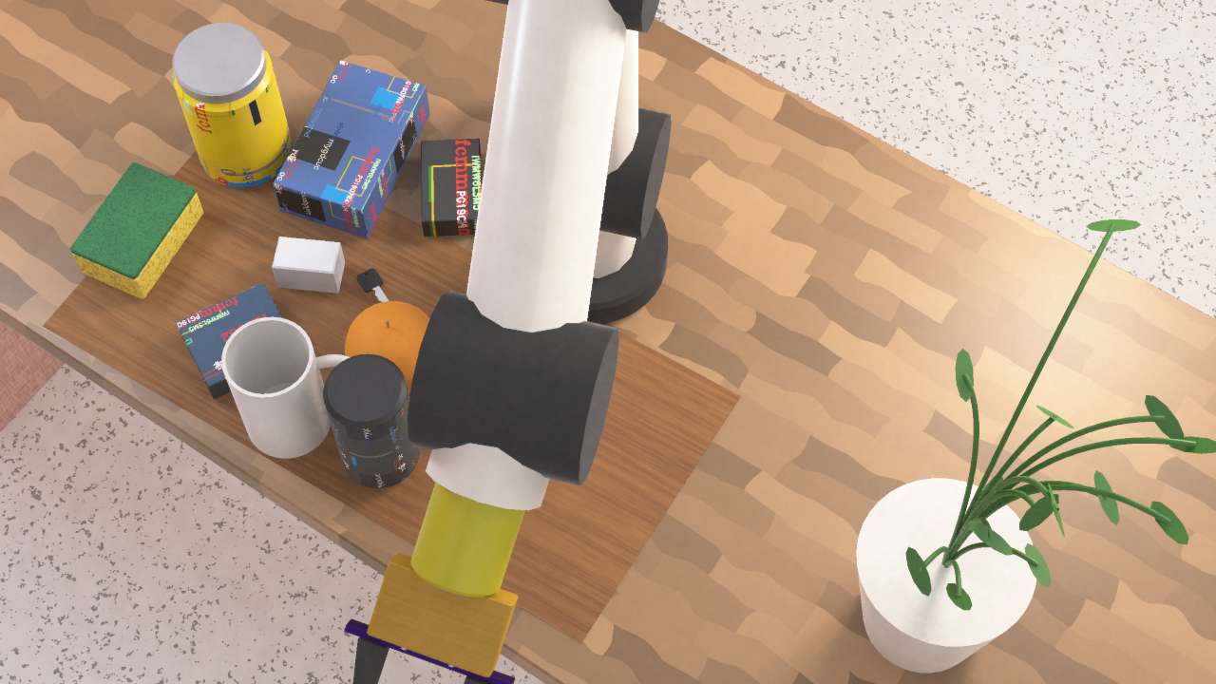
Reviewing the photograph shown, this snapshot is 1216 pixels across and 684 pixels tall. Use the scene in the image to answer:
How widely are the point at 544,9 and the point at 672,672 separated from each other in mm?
554

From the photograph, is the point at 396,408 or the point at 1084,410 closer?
the point at 396,408

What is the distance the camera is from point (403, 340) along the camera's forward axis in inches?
58.97

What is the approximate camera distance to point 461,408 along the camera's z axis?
1.14 metres

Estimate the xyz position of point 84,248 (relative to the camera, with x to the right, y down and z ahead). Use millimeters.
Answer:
(-458, -82, 1576)

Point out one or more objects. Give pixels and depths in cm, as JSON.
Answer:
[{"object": "sponge", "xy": [137, 230], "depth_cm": 158.5}, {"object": "jar", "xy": [232, 104], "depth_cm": 154.6}]

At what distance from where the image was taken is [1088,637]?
57.13 inches

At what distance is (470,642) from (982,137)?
1.52 metres

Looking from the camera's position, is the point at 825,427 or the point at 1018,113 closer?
the point at 825,427

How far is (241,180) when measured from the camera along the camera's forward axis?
1638 mm

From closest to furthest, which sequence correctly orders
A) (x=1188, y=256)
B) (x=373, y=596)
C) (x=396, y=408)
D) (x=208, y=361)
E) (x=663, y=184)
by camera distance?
(x=396, y=408)
(x=208, y=361)
(x=663, y=184)
(x=373, y=596)
(x=1188, y=256)

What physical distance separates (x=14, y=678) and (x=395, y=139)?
923 millimetres

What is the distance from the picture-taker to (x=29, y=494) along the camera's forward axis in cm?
224.5

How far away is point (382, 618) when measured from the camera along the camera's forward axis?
1209mm

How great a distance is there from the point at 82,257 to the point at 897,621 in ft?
2.53

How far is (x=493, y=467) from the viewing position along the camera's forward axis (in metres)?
1.16

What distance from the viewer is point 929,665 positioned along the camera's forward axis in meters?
1.40

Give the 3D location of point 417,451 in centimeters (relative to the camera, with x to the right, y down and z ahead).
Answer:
(-15.9, 9.2, 150.9)
